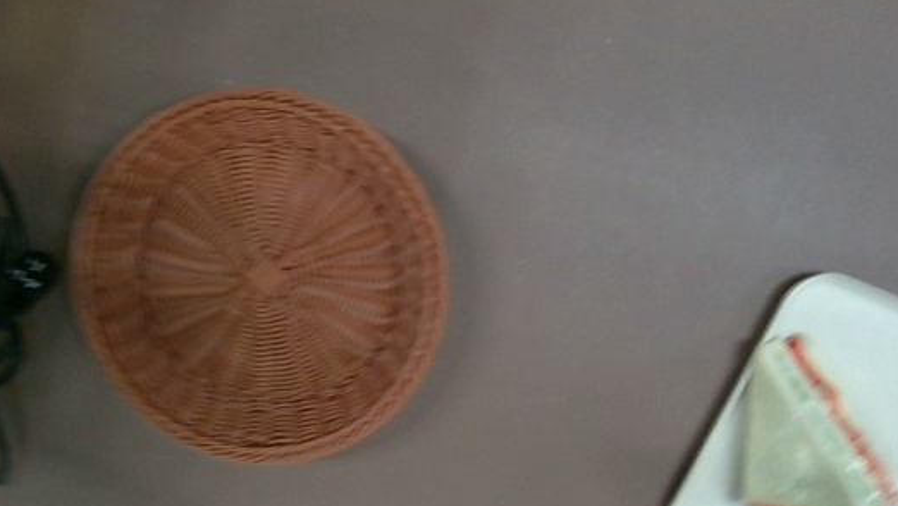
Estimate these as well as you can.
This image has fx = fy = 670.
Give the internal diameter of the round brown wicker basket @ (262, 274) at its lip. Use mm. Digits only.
277
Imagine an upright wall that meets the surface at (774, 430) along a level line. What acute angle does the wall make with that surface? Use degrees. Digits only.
90
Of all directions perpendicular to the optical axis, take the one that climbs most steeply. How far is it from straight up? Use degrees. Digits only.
83
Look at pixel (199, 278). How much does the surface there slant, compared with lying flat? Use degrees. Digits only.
2
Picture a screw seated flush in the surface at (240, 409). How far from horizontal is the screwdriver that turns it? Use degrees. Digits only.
51
